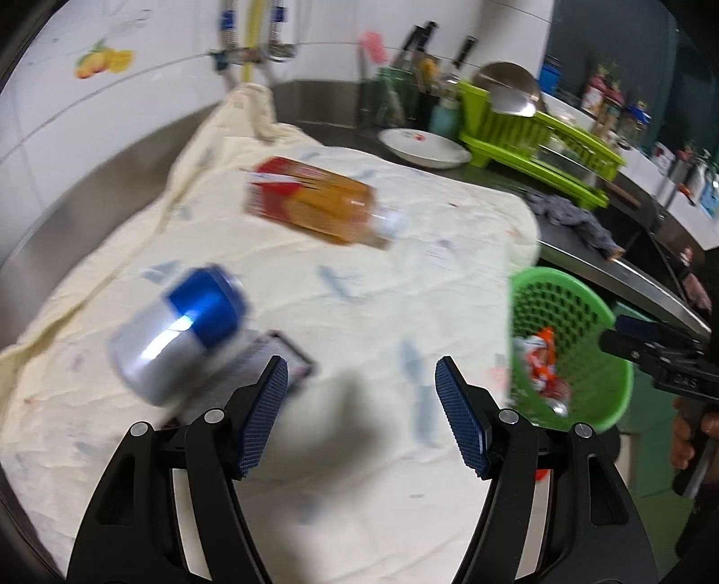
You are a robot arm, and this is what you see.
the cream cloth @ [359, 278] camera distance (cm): 26.9
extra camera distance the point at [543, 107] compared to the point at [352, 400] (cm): 19.7
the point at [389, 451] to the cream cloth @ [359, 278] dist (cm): 16.0
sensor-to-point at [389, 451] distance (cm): 17.0
